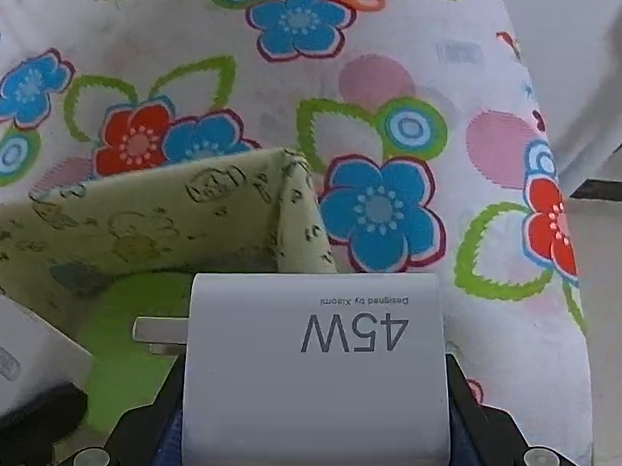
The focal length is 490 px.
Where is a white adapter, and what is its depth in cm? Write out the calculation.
Pixel: (309, 377)
Edges: (185, 377), (446, 377)
Span in pixels = 446 - 185 = 261 px
Real span ≈ 5.5 cm
Distance from the camera = focal length × real span / span in pixels = 490 × 5.5 / 261 = 10.3 cm
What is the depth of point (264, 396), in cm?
9.7
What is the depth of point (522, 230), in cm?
28.7
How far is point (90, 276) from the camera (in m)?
0.235
